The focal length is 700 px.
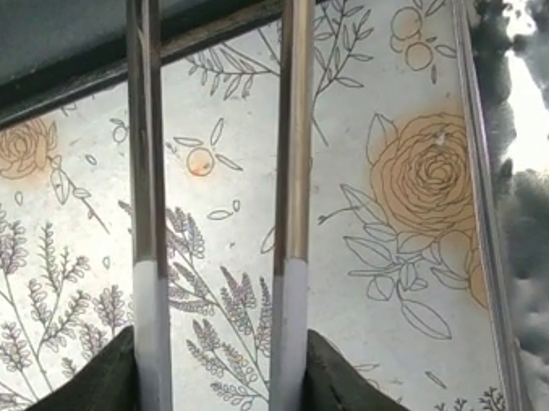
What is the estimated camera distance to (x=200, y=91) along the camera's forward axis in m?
0.229

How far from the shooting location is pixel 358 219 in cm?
23.4

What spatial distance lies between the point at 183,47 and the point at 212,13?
1.7 centimetres

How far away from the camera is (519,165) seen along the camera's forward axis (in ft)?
0.741

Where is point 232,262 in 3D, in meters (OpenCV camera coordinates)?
(-0.015, 0.020, 0.239)

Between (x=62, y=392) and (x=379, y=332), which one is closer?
(x=62, y=392)

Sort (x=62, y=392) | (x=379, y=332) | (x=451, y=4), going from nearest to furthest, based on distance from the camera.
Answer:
(x=62, y=392) < (x=451, y=4) < (x=379, y=332)

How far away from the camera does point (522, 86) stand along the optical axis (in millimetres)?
221

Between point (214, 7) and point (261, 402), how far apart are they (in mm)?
136

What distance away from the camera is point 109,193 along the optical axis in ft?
0.777

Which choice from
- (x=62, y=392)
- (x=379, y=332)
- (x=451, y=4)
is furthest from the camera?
(x=379, y=332)

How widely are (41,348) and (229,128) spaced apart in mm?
107

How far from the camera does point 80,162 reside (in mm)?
236

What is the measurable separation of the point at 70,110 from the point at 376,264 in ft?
0.375

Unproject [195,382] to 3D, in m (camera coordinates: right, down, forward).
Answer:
(-0.029, 0.064, 0.249)

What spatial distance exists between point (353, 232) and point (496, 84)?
0.063m

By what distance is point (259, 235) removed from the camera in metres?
0.237

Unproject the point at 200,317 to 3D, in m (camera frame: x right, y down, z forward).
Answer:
(-0.027, 0.040, 0.244)

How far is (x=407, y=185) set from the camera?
23.1cm

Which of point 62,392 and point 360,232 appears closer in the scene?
point 62,392

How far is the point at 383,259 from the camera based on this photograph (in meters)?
0.236

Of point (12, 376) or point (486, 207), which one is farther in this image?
point (12, 376)

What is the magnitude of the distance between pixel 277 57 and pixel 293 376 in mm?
135
